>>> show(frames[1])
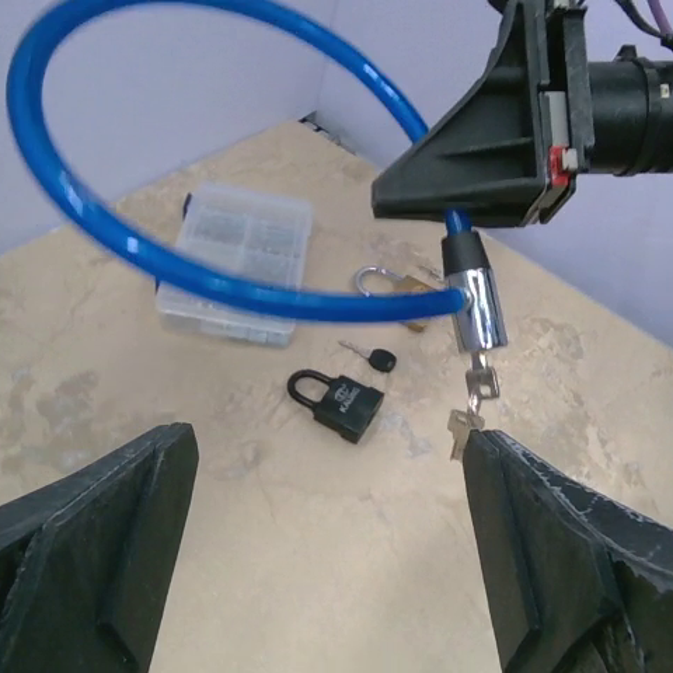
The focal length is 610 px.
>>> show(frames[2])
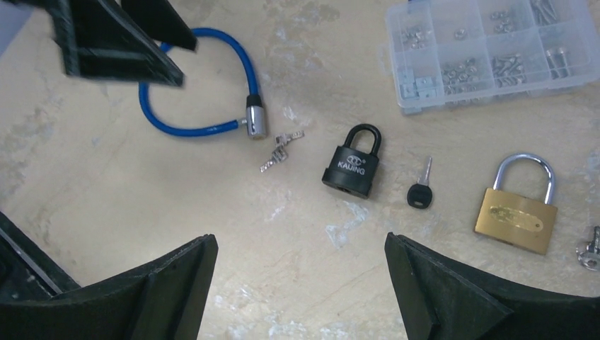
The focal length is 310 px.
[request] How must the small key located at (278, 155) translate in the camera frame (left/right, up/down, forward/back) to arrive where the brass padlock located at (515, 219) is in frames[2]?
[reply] right 0.250 metres, down 0.071 metres and back 0.098 metres
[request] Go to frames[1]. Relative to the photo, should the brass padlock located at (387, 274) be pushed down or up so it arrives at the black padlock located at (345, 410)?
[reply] down
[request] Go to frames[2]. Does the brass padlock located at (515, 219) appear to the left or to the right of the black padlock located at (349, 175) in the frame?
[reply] right
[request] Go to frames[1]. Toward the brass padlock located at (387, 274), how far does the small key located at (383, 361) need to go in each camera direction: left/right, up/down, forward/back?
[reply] right 0.009 metres, up 0.101 metres and forward 0.094 metres
